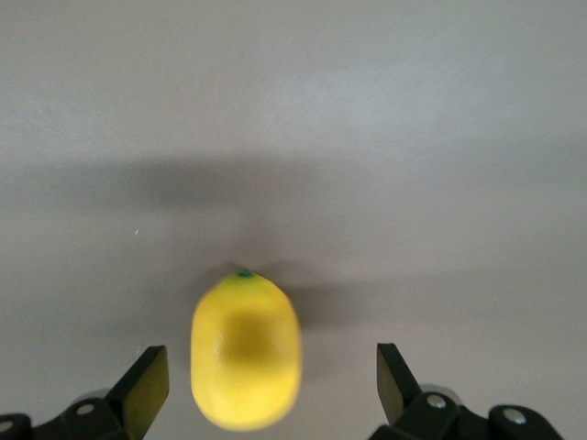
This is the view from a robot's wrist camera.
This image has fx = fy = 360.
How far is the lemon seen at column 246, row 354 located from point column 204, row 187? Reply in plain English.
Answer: Around 10.0 centimetres.
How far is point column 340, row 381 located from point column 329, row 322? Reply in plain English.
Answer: Around 4.7 centimetres.
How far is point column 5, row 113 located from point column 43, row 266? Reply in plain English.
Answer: Around 9.5 centimetres.
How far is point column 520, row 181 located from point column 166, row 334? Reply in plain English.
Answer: Around 24.7 centimetres.
